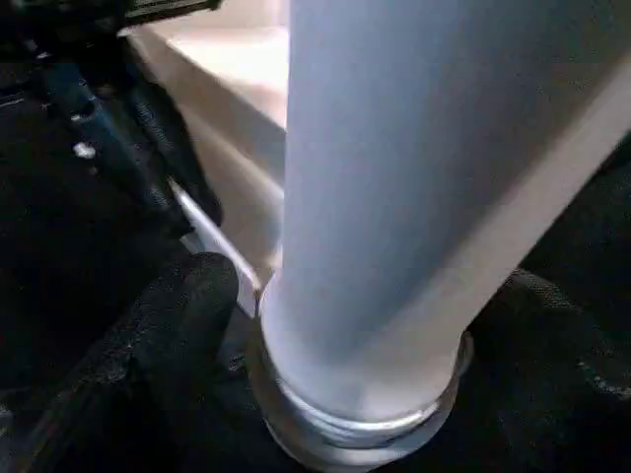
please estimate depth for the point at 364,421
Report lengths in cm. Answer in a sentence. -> From the viewpoint of this photo, the point at 364,421 is 8.4 centimeters away.
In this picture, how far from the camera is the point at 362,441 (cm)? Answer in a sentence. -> From the viewpoint of this photo, the point at 362,441 is 8.7 centimeters away.
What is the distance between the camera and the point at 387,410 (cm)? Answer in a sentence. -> In camera coordinates, the point at 387,410 has a depth of 8.3 centimeters.
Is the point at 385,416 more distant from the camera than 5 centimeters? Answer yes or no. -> yes
